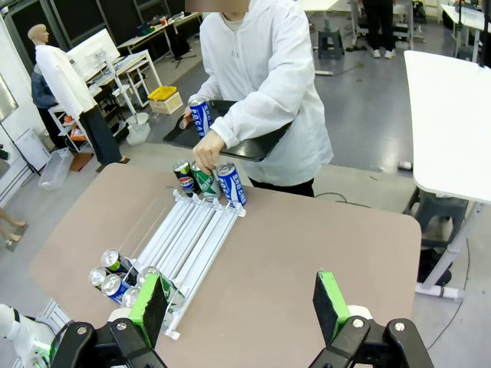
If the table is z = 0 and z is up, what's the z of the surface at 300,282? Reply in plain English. It's 0 mm up.
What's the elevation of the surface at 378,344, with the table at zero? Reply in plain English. Its height is 464 mm.
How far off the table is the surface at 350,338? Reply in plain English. Its height is 471 mm.
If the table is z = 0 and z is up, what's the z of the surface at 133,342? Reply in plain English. It's 490 mm up.
